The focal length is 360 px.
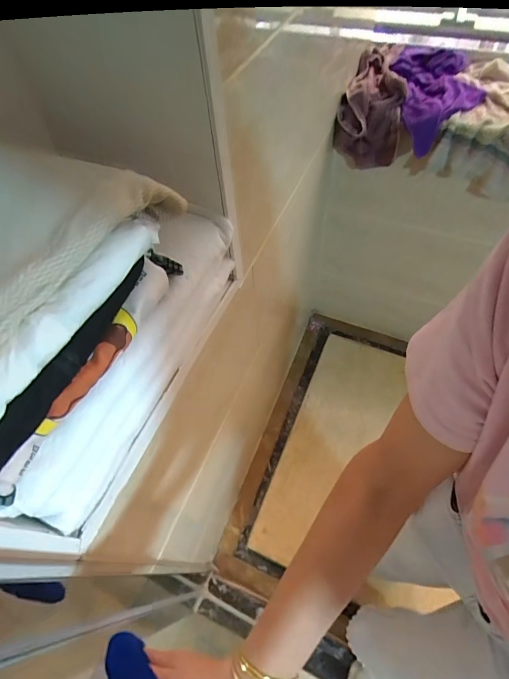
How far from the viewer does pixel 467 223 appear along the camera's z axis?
105.1cm

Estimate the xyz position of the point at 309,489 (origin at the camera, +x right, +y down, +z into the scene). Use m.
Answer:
(0.188, 0.517, 1.232)

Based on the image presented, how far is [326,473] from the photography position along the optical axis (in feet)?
4.150

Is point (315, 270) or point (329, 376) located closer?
point (315, 270)

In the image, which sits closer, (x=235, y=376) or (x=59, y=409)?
(x=59, y=409)

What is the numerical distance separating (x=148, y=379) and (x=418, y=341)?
0.956 feet

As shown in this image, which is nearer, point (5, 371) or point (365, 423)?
point (5, 371)

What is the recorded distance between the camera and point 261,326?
132.2 centimetres

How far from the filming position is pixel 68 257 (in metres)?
0.279

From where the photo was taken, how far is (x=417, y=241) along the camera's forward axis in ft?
3.487

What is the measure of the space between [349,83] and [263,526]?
4.372 feet

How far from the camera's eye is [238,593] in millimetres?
1023

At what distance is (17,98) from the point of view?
534 millimetres

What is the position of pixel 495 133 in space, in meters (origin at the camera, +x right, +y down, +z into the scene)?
(0.534, -0.456, 0.790)

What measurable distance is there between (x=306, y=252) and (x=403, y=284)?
1.249 ft

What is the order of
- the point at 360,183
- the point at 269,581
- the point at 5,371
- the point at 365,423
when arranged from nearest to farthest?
the point at 5,371 < the point at 360,183 < the point at 269,581 < the point at 365,423

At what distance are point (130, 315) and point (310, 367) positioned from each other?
1205 millimetres

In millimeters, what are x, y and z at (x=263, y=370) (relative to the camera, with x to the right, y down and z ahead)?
(37, 123, 1413)

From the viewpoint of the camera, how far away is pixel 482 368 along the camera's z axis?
0.207 metres

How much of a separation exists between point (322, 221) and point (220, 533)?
1074 millimetres

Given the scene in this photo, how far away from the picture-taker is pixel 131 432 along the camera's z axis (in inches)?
16.46

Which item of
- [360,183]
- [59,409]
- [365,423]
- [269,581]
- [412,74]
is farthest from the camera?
[365,423]

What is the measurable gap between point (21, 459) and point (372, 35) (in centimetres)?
92.1
